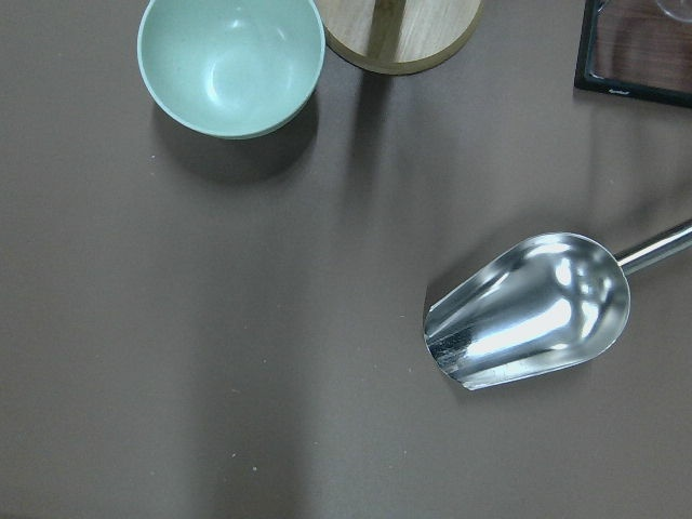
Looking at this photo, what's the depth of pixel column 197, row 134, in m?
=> 0.408 metres
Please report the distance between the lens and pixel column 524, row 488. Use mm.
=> 388 millimetres
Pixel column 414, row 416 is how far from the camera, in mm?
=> 392 millimetres
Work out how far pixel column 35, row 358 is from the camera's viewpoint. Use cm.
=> 39.4 centimetres
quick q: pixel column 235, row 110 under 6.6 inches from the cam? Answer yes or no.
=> no
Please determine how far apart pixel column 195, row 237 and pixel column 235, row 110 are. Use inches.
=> 4.2 inches
